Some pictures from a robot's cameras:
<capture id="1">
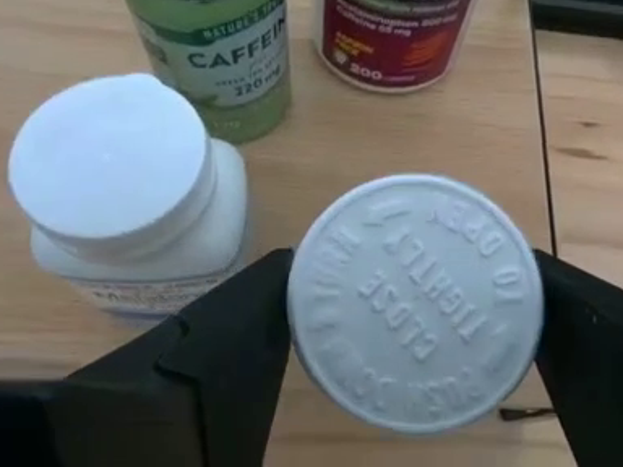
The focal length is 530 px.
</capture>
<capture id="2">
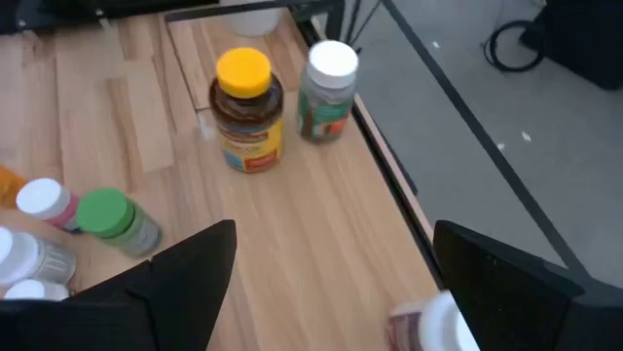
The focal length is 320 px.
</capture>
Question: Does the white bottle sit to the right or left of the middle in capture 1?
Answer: right

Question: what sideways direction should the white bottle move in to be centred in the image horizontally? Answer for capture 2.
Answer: right

